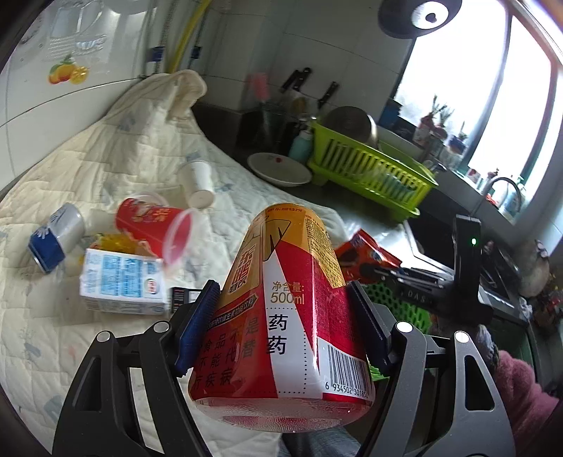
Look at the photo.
Q1. distance from camera to the white paper cup @ x=199, y=185? Roughly is fine. Tell me briefly.
A1. Close to 36 cm.

Q2. Which of the bottle @ x=282, y=309 or the surface at x=370, y=211 is the shorter distance from the camera? Answer in a sentence.
A2. The bottle @ x=282, y=309 is closer.

Q3. What distance is the white dish @ x=278, y=169 from the camera at? Roughly is fine. Tell me briefly.
A3. About 63 cm from the camera.

Q4. Estimate the camera's range to the lime dish rack @ x=369, y=165. Roughly is fine. Answer in a sentence.
A4. The lime dish rack @ x=369, y=165 sits about 56 cm away.

Q5. Which one is closer up, the red cup @ x=151, y=225 or the quilted cloth @ x=106, y=148? Answer in a sentence.
A5. It looks like the red cup is nearer.

Q6. How far from the red cup @ x=151, y=225 is the surface at x=220, y=216? Roughly is fine. Tell me briefly.
A6. Best guess: 17 cm.

Q7. For this image, determine the depth of the surface at x=286, y=60. Roughly is fine. Answer in a sentence.
A7. The camera is 68 cm from the surface at x=286, y=60.

